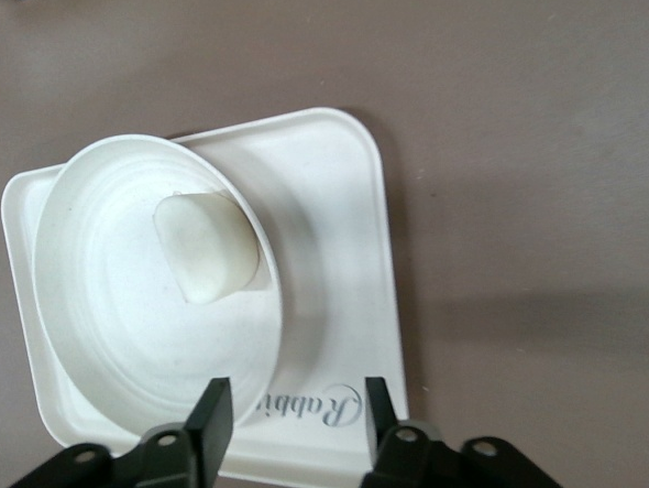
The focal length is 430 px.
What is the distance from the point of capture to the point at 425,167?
218mm

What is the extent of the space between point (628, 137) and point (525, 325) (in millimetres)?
96

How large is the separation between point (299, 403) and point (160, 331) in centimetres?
11.1

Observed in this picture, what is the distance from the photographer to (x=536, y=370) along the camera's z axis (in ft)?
0.690

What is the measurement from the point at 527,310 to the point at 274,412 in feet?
0.535

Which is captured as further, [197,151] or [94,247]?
[94,247]

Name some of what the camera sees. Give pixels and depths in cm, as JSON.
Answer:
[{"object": "tray", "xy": [343, 196], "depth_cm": 23.3}]

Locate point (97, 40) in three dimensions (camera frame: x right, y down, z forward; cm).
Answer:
(-15.5, -13.9, 28.8)

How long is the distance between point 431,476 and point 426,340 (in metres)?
0.131

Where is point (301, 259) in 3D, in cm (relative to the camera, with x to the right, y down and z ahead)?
(-1.3, 0.9, 24.8)

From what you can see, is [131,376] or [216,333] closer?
[216,333]

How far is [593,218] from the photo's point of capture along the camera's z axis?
0.631 feet

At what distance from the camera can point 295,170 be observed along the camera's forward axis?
0.241 m

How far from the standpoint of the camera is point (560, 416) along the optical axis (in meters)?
0.209

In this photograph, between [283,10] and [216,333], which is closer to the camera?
[283,10]

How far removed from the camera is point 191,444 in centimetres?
11.8

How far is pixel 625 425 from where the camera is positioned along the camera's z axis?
19.9 cm

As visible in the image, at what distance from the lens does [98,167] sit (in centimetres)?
27.7
